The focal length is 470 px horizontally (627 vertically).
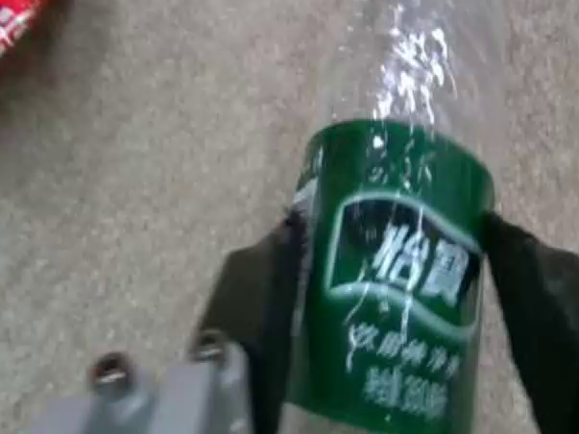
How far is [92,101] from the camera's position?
185 mm

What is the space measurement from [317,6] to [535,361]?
142 mm

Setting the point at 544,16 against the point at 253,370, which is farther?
the point at 544,16

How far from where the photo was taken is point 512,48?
19.9 cm

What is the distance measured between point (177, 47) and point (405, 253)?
122 millimetres

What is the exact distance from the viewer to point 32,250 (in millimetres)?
174

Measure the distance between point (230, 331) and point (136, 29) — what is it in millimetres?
133

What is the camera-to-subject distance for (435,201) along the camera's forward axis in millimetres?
110

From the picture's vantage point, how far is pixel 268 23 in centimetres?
19.5

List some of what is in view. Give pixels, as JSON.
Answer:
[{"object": "clear ribbed bottle", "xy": [396, 290]}]

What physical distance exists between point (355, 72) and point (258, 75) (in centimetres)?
6.8

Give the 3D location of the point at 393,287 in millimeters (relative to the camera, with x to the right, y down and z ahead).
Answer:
(24, 12, 107)

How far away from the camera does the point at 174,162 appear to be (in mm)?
182

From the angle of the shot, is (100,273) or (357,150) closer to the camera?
(357,150)

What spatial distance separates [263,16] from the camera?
7.70 inches

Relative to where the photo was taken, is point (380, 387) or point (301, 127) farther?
point (301, 127)

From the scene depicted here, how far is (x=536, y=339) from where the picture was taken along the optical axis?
0.308 feet

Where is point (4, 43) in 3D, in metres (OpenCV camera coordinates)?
(-0.088, -0.040, 0.164)
